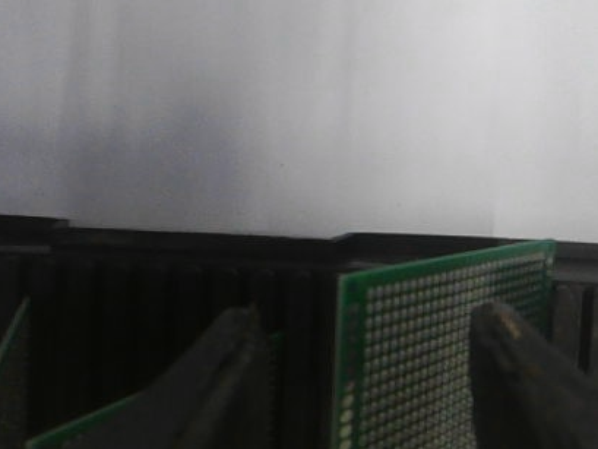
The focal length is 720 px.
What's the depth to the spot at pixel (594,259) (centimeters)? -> 20.6 centimeters.
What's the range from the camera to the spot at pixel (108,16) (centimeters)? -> 22.8 centimeters.
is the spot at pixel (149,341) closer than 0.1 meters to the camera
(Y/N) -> N.
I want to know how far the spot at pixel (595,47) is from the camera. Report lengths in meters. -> 0.208 meters.
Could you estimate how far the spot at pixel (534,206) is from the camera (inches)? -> 8.3 inches.
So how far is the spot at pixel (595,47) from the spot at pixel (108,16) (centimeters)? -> 15.0 centimeters.
